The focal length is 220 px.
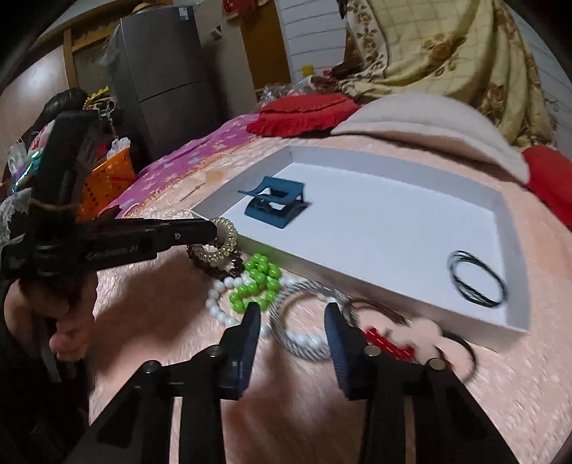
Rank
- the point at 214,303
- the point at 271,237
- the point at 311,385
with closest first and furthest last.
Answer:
1. the point at 311,385
2. the point at 214,303
3. the point at 271,237

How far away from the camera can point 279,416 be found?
4.17 inches

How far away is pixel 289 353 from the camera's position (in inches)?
5.38

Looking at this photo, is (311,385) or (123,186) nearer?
(311,385)

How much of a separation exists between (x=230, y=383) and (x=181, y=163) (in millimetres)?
629

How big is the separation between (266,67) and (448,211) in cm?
148.1

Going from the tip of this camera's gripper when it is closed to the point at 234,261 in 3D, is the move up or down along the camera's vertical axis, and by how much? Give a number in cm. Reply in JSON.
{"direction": "up", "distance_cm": 2.9}

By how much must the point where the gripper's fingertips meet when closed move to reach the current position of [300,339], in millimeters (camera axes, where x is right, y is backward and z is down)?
(7, -9, 20)

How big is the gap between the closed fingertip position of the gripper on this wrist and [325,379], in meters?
0.048

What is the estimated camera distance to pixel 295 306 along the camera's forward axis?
16.3 centimetres

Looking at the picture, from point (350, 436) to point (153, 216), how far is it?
1.274ft

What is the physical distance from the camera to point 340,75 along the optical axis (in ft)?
2.568

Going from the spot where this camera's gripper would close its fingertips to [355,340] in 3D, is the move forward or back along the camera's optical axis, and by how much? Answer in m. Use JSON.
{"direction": "back", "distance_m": 0.043}

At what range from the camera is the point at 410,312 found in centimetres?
12.8

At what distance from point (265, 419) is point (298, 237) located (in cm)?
16.1

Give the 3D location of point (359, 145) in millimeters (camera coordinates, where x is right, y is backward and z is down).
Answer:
(139, -379, -213)

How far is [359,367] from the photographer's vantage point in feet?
0.237

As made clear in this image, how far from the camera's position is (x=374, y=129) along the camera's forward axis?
37.4 centimetres

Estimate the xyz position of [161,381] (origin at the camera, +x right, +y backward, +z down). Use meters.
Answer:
(-0.047, -0.061, 0.047)

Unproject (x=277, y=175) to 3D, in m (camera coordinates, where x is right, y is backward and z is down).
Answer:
(-0.016, -0.329, -0.122)

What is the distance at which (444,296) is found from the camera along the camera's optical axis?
0.140 m

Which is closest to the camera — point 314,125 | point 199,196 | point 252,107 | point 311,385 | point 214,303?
point 311,385

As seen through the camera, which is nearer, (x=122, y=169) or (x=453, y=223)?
(x=453, y=223)

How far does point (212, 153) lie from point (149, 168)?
0.953ft

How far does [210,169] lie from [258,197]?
0.267m

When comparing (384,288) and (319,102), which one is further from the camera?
(319,102)

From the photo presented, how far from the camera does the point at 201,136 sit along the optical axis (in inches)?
50.68
